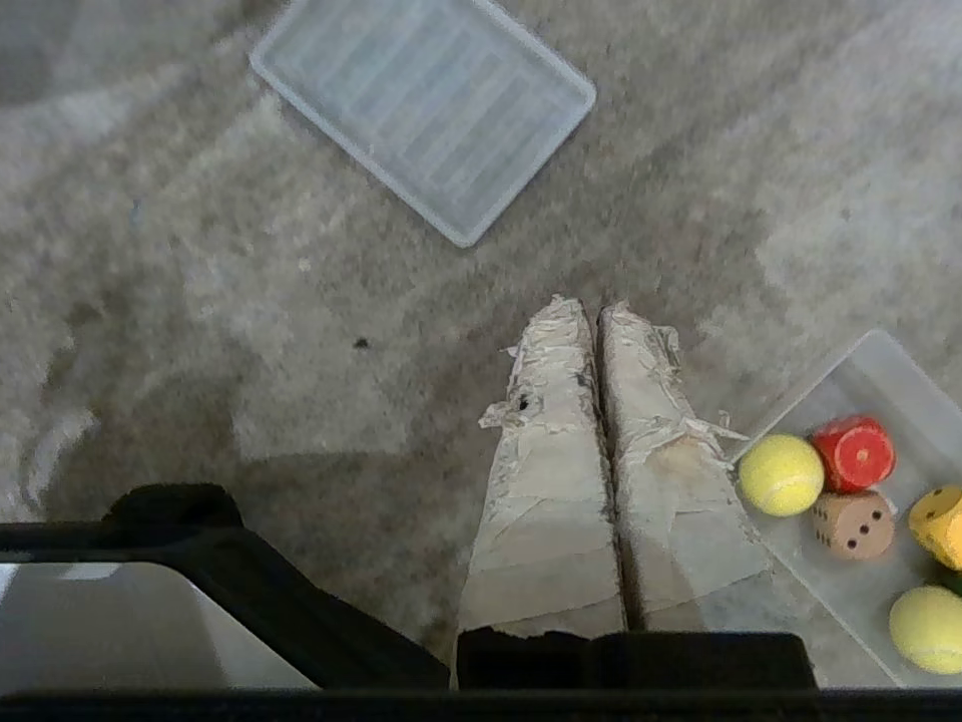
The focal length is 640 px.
> Width of the red die at x=856, y=453 please.
A. 9.4 cm B. 5.5 cm
B.
> Pick the farther one: the flat white ribbed panel or the yellow die at x=958, y=525.
A. the yellow die B. the flat white ribbed panel
B.
> What's the minimum gripper opening that fits around the tan die at x=853, y=525?
A. 5.9 cm B. 4.1 cm
A.
> How far from the camera would you say the red die at x=856, y=453 is?
A. 49.9 cm B. 76.0 cm C. 32.7 cm
A.
